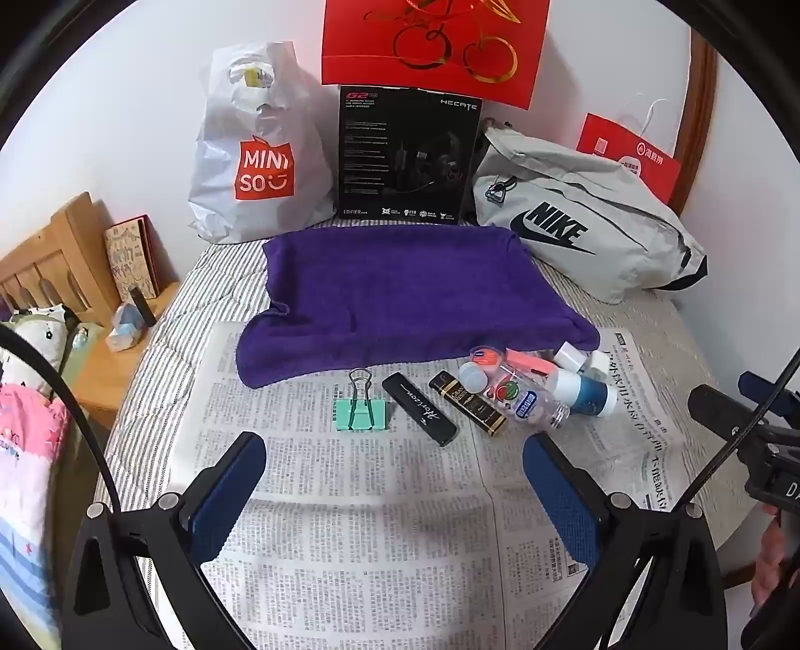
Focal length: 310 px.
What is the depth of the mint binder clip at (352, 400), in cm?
26.2
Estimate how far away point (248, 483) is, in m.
0.089
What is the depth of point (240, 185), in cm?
34.5
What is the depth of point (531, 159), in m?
0.368
